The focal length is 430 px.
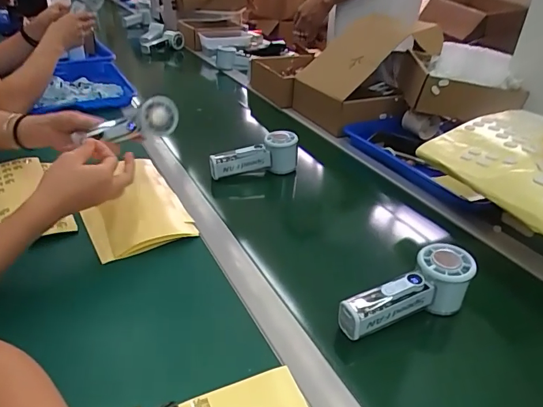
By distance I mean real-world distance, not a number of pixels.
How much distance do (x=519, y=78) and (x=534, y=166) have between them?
37.0 centimetres

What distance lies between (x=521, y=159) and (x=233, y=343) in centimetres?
44.6

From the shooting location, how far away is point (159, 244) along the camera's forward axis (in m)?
0.556

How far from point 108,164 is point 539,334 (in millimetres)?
620

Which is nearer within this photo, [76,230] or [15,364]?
[15,364]

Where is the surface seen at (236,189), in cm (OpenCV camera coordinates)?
(-6.3, -2.4, 75.6)

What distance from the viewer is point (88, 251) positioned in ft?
1.825

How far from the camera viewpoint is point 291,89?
0.975 metres

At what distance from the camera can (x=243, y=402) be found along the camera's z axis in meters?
0.372

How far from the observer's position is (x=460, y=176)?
1.892 ft

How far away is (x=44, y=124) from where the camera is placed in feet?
2.060

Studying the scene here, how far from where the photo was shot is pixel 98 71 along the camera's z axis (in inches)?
45.03

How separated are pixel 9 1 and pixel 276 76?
1316 millimetres

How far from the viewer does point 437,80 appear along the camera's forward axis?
799mm

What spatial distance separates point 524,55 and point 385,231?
2.961ft

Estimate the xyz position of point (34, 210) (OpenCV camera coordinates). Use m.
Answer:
(-0.262, 0.008, 0.463)

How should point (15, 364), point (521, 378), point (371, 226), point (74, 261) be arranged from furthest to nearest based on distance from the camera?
1. point (371, 226)
2. point (521, 378)
3. point (74, 261)
4. point (15, 364)

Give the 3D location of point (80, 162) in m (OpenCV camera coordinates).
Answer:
(-0.232, -0.050, 0.513)

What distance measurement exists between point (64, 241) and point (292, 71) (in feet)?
2.389

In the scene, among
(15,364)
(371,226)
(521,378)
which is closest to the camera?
(15,364)

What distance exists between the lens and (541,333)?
0.604 m

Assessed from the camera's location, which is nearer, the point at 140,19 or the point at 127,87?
the point at 127,87

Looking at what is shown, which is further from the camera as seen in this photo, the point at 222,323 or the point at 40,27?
the point at 40,27
